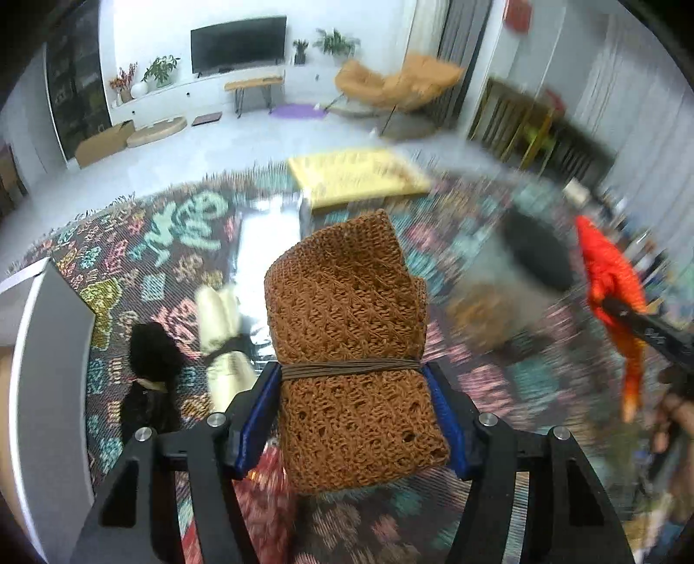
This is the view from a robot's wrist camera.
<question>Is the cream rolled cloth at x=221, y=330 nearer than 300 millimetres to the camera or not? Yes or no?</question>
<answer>Yes</answer>
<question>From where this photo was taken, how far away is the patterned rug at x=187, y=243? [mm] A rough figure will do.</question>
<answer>278</answer>
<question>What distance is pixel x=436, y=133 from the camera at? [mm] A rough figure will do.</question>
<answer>1957</answer>
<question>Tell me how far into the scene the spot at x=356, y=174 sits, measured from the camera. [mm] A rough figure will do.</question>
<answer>355</answer>
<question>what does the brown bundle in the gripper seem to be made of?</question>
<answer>knitted or crocheted yarn</answer>
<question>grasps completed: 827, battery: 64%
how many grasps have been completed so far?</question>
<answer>827 grasps</answer>
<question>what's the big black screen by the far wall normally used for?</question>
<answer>watching tv</answer>
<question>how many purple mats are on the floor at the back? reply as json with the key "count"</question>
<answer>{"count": 1}</answer>
